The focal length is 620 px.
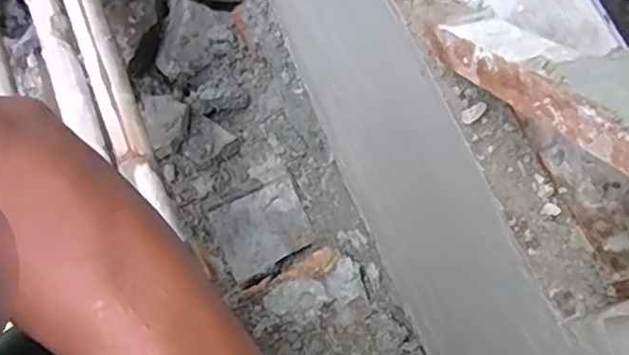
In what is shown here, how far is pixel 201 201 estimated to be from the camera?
3.308ft

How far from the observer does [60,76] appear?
754mm

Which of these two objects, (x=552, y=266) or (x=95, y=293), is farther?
(x=552, y=266)

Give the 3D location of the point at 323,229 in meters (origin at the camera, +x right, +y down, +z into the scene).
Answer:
(0.014, 0.080, 0.951)

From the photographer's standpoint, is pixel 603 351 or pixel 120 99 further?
pixel 120 99

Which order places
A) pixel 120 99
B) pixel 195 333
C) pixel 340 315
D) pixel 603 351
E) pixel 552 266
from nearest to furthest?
pixel 195 333, pixel 603 351, pixel 552 266, pixel 120 99, pixel 340 315

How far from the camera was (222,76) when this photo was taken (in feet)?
3.414

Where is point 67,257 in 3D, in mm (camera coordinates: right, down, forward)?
(-87, 28, 217)

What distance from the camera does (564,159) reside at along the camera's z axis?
1.068 ft

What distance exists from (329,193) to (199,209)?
0.215 m

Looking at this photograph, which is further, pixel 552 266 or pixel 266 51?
pixel 266 51

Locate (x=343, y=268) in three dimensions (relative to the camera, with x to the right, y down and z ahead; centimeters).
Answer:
(4.1, 13.0, 88.2)

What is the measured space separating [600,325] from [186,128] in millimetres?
829

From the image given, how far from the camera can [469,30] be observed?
31.3 centimetres

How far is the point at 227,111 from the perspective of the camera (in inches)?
40.97

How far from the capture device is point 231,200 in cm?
98.4

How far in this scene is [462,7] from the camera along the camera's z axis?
35.3cm

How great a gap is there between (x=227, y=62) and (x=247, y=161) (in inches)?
6.67

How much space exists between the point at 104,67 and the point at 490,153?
1.799ft

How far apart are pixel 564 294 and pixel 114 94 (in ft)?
1.882

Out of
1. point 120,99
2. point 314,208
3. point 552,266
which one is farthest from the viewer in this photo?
point 314,208

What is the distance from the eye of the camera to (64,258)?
21.7 cm

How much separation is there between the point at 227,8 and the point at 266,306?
50.7 centimetres
